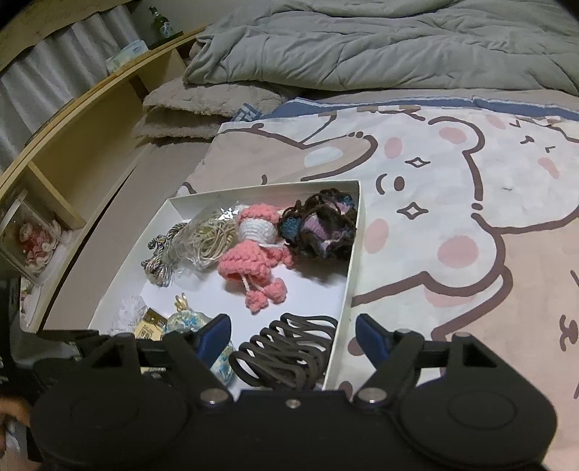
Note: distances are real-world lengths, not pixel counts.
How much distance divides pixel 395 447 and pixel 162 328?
28.3 cm

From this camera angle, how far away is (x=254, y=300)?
0.273 meters

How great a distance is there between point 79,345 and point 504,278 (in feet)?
1.259

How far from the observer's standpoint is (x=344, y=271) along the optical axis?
0.274m

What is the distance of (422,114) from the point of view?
1.254ft

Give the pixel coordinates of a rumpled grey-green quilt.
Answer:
(380, 44)

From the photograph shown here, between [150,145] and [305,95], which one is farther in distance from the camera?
[150,145]

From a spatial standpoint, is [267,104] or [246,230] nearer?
[246,230]

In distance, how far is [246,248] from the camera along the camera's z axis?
28.0 cm

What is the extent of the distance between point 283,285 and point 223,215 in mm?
126

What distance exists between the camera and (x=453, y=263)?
0.232 meters

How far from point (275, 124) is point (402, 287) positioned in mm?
411

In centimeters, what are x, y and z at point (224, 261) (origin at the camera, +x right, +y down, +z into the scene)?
(-7.4, 0.9, 27.7)

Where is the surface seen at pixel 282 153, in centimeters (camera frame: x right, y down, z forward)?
(-2.2, -17.8, 46.3)

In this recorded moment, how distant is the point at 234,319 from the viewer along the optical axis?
280 mm

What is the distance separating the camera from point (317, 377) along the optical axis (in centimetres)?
18.0

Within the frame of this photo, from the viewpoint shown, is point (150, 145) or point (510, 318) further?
point (150, 145)

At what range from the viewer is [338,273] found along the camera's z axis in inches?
10.82
